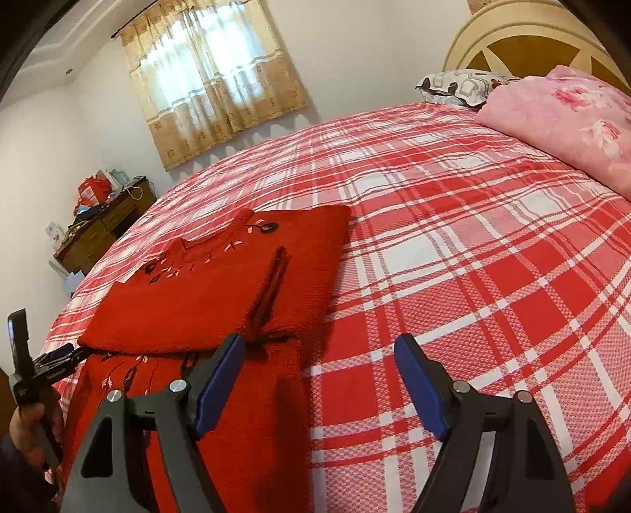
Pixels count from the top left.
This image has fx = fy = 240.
**Pixel (x=409, y=79) from the plaid bedspread seen at (x=454, y=276), distance?
[1] 86.4 in
[2] 189.1 in**
[1] 86.4 in

**So how far is pixel (x=388, y=332) from pixel (x=345, y=332)?
[1] 1.1 in
[2] 2.0 in**
[1] 1.1 in

**depth from camera for the plaid bedspread seen at (x=454, y=276)
[1] 5.8 in
[2] 1.4 in
[3] 0.7 in
[4] 2.9 in**
[1] 5.8 in

